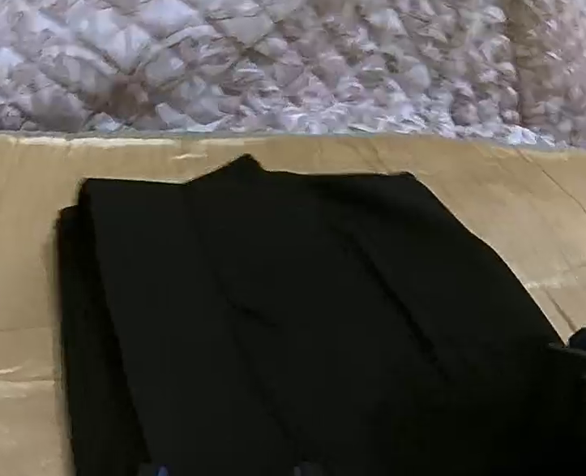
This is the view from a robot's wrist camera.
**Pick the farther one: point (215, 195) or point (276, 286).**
Point (215, 195), it's more distant.

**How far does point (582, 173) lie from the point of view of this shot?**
42.4 cm or so.

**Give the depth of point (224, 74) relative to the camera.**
It's roughly 37.9 cm from the lens.

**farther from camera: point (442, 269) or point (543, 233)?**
Farther: point (543, 233)

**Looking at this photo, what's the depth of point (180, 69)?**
I'd say 35.4 cm.

